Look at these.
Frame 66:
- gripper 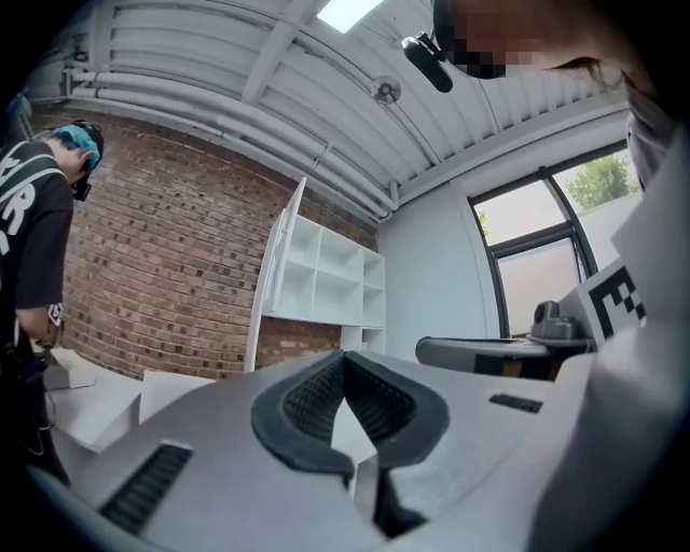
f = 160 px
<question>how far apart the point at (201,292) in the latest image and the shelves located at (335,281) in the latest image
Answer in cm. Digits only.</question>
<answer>93.1</answer>
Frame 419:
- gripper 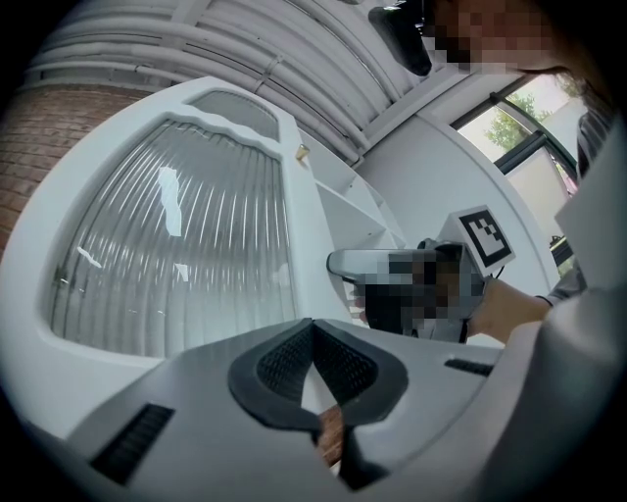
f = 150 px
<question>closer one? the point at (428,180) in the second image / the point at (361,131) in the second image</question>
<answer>point at (428,180) in the second image</answer>
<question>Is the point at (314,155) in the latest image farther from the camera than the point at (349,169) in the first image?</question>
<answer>Nope.</answer>
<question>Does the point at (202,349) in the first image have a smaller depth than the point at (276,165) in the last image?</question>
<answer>Nope.</answer>
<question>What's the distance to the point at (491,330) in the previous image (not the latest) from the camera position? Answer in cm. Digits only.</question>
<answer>94.9</answer>
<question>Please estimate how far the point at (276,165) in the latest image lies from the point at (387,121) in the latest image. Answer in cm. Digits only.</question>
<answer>169.1</answer>
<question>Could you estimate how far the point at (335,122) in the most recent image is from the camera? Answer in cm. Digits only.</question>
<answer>92.0</answer>
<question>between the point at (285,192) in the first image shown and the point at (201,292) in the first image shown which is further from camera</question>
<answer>point at (285,192) in the first image shown</answer>
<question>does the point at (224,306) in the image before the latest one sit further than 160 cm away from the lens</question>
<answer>Nope.</answer>
